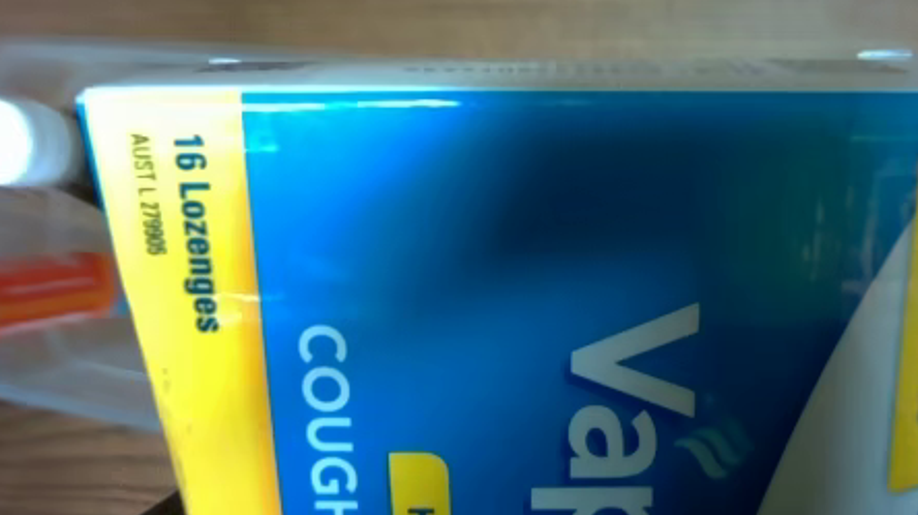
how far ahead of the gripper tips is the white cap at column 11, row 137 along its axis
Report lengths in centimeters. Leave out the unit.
13.9
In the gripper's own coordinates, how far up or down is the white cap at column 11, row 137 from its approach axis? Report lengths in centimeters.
0.6 up
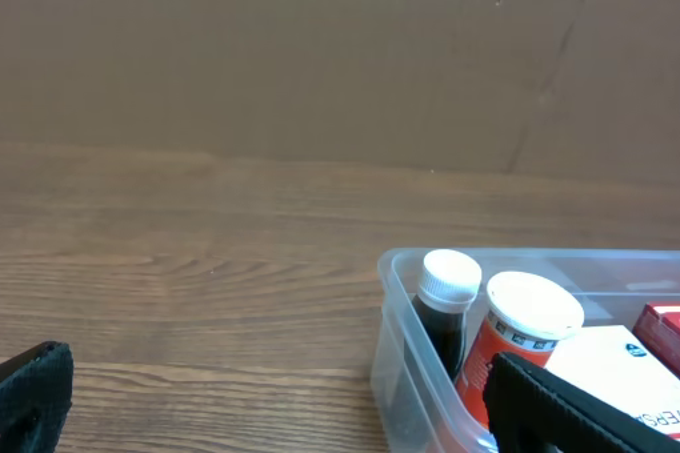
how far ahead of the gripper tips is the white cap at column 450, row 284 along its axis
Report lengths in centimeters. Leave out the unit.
10.7
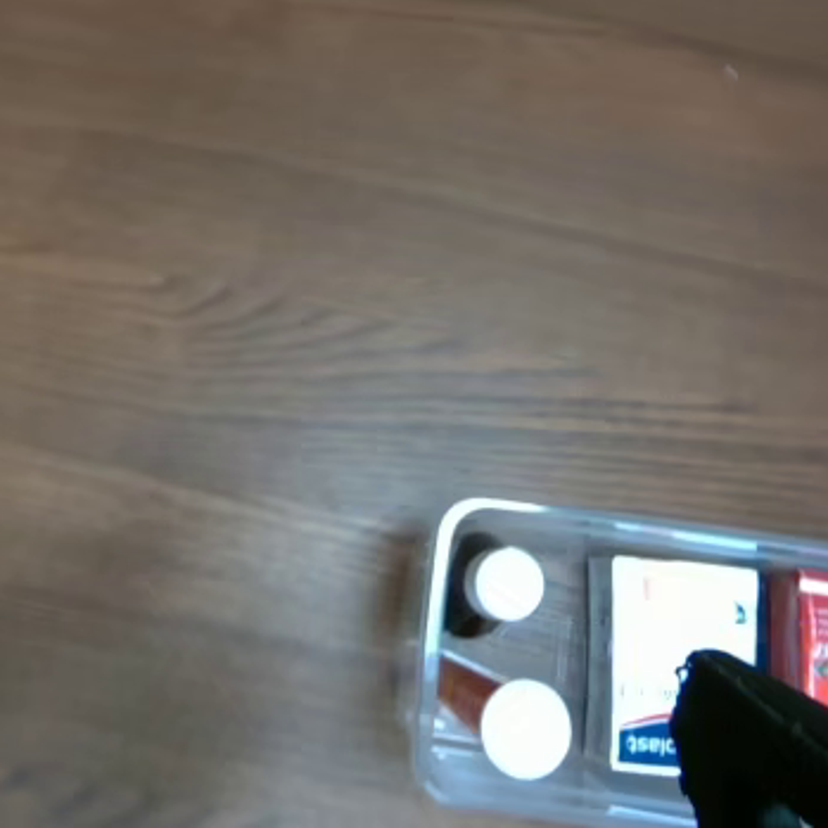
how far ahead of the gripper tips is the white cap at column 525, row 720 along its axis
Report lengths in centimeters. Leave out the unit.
13.6
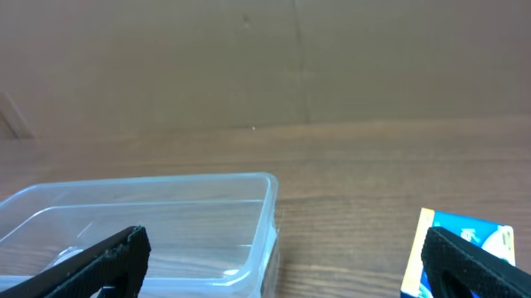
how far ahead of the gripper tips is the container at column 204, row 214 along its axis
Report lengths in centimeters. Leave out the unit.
19.1
